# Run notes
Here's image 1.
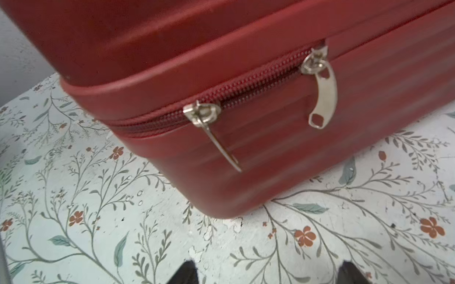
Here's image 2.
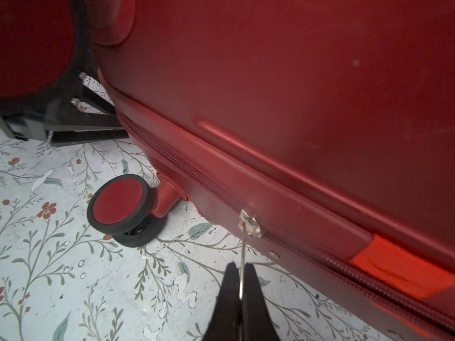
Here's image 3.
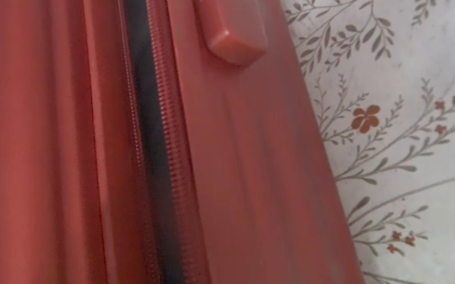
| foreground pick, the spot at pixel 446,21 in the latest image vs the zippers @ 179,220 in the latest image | the zippers @ 179,220 in the latest image |
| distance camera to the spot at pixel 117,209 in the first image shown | 28 centimeters |
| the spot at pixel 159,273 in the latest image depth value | 12 centimeters |
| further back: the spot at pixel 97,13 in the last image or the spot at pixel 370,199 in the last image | the spot at pixel 370,199 in the last image |
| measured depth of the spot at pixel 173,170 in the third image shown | 11 centimeters |
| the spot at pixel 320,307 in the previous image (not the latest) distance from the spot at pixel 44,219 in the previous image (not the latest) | 31 centimeters |
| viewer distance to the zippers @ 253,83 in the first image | 11 centimeters |
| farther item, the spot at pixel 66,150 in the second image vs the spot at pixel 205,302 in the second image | the spot at pixel 66,150 in the second image |
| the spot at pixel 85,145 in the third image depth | 11 centimeters |
